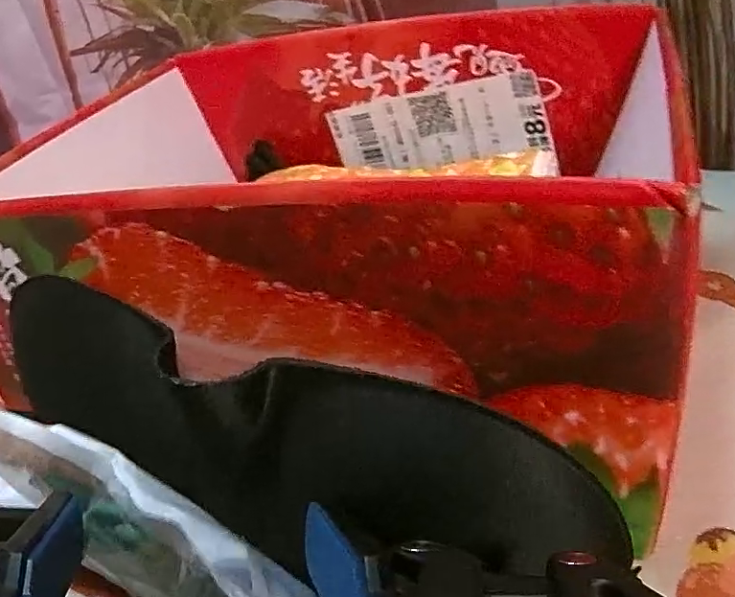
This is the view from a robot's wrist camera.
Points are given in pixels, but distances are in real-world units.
(1) distance from the point at x=539, y=80 to the point at x=103, y=116? A rough figure will do.
Solution: The distance from the point at x=539, y=80 to the point at x=103, y=116 is 248 millimetres.
(2) How much is the distance from the point at x=423, y=459 to the point at x=450, y=38? A rough figure will do.
Solution: Measured in 3D, the distance from the point at x=423, y=459 to the point at x=450, y=38 is 297 millimetres.
(3) What distance separates the point at x=74, y=22 from the camera? A rough figure will do.
Solution: The estimated depth of the point at x=74, y=22 from the camera is 764 millimetres.
(4) Need depth of the point at x=423, y=459 from the camera. A rough figure will do.
Solution: From the viewpoint of this photo, the point at x=423, y=459 is 142 millimetres away.
(5) Check whether the point at x=112, y=282 lies at a greater depth than the point at x=539, y=80. True or false?
Solution: False.
(6) Which one is farther, camera-wise: the point at x=621, y=336 or the point at x=450, y=38?
Solution: For the point at x=621, y=336 versus the point at x=450, y=38, the deeper object is the point at x=450, y=38.
